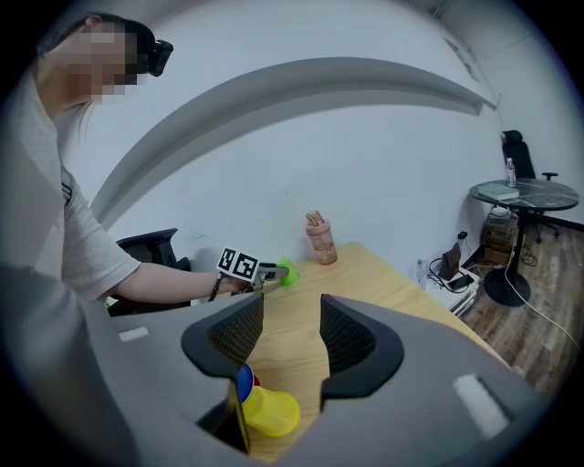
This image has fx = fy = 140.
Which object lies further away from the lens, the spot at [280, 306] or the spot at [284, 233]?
The spot at [284, 233] lies farther out.
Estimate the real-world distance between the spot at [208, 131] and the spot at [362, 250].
Straight line: 813 millimeters.
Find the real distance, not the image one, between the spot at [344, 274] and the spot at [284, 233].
Roughly 299 millimeters in a straight line.
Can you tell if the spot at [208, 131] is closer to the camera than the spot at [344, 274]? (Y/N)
N
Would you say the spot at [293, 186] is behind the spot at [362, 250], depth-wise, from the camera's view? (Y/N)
Y
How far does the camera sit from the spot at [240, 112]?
Somewhere near 475 millimeters.
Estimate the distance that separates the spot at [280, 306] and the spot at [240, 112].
Straight line: 761 millimeters.
